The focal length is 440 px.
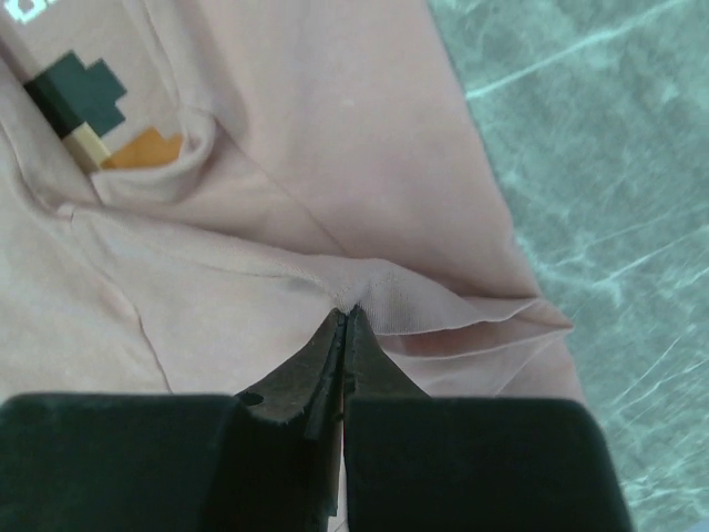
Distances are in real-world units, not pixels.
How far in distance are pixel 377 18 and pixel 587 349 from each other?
0.207m

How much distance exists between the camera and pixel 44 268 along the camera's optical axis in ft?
0.577

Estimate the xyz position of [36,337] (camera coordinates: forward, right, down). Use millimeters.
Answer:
(191, -145, 33)

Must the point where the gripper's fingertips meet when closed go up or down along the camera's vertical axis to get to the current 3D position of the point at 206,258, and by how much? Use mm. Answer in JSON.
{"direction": "up", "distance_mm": 20}

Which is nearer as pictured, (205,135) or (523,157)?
(205,135)

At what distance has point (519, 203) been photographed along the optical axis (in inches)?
8.07

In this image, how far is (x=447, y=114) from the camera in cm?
17.6

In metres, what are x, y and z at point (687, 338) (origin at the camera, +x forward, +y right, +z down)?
(0.256, 0.193, 0.044)

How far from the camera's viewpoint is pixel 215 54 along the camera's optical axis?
156 millimetres

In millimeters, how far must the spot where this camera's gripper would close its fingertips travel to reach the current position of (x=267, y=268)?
43

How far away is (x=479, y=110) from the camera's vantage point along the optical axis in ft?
0.606

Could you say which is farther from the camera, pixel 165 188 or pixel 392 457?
pixel 165 188

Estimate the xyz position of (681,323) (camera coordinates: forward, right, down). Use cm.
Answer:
(25.1, 18.5, 3.4)

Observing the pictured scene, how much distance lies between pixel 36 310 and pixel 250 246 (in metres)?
0.100

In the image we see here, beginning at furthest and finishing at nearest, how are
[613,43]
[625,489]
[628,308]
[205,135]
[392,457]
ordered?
[625,489]
[628,308]
[613,43]
[205,135]
[392,457]

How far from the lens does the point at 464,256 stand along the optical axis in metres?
0.198

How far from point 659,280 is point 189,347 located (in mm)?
246

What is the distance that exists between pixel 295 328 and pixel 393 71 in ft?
0.383

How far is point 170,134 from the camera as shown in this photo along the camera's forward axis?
169 mm

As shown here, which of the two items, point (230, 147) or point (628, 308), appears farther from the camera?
point (628, 308)

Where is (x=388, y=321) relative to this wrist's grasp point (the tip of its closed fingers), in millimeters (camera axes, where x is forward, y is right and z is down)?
(21, 15, 4)

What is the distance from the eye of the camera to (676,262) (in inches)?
9.14

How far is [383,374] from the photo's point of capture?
89 millimetres

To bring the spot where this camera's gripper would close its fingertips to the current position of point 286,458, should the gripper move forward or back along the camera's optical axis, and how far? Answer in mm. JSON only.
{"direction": "back", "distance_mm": 99}

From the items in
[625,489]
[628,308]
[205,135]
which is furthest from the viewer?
[625,489]

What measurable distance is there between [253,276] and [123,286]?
54 mm

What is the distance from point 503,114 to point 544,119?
20 mm
